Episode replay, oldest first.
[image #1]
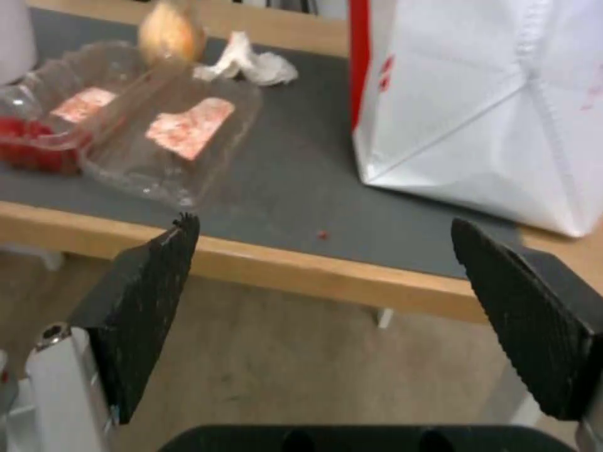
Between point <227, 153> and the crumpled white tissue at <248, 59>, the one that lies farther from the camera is the crumpled white tissue at <248, 59>.
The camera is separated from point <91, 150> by 27.5 cm.
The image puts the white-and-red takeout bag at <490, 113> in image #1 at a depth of 23.5 cm.
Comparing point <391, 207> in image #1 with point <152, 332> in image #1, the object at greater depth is point <391, 207> in image #1.
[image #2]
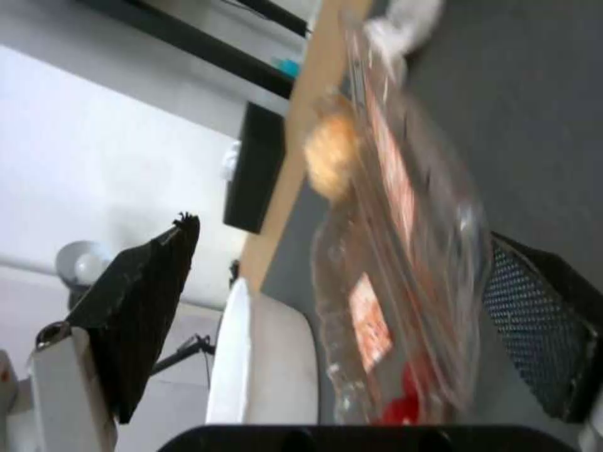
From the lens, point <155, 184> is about 85.5 cm away.
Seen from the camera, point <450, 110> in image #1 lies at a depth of 24.3 cm.
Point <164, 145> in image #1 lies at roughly 29.9 cm from the camera.
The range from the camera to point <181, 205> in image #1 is 25.9 cm.
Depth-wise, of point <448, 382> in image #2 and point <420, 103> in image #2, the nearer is point <448, 382> in image #2.
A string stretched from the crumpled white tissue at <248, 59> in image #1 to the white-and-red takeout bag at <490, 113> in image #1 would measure 30.7 cm.
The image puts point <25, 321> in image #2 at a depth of 93.7 cm.
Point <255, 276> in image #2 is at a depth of 73.5 cm.
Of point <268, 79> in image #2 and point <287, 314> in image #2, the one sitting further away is point <268, 79> in image #2.
